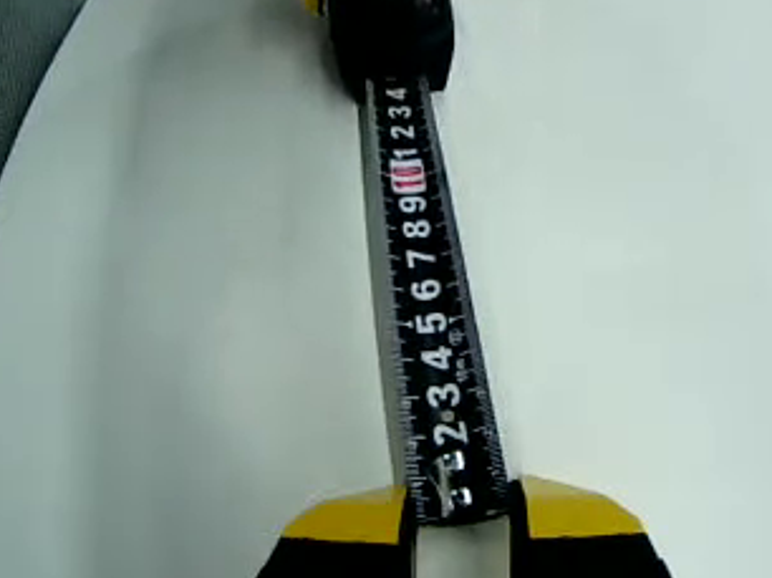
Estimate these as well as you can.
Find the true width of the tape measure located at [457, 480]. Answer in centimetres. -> 2.2 cm
